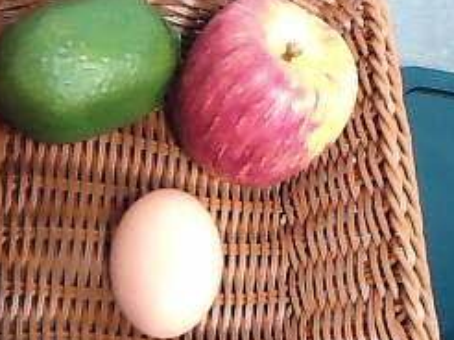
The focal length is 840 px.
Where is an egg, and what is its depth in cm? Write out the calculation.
Location: (168, 261)
Edges: (167, 189), (167, 339)
Size in pixels = 339 - 189 = 150 px
Physical size ≈ 5.8 cm
Distance from the camera = focal length * physical size / size in pixels = 840 * 5.8 / 150 = 32.5 cm
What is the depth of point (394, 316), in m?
0.331
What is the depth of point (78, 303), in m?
0.334
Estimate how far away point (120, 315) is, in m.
0.340
